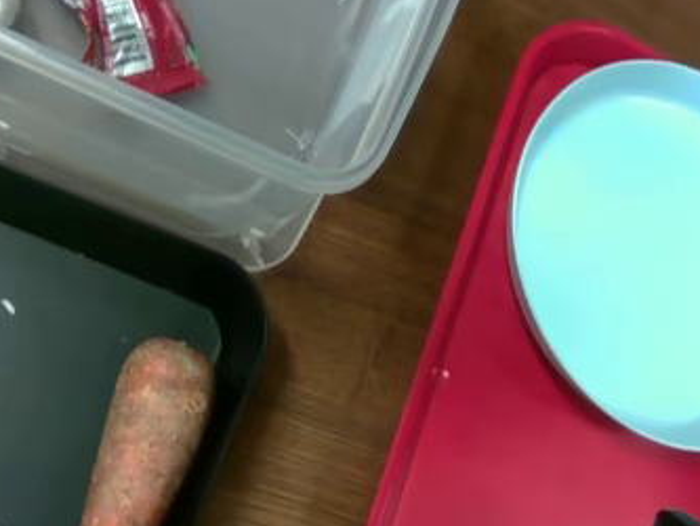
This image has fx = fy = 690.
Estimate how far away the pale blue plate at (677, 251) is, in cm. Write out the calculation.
True span ≈ 19.1 cm
Edges: (675, 64), (675, 449)
Apparent span = 449 − 64 = 385 px
Distance = focal length × true span ÷ apparent span = 690 × 19.1 ÷ 385 = 34.2 cm
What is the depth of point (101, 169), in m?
0.264
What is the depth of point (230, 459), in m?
0.265
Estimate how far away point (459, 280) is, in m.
0.300
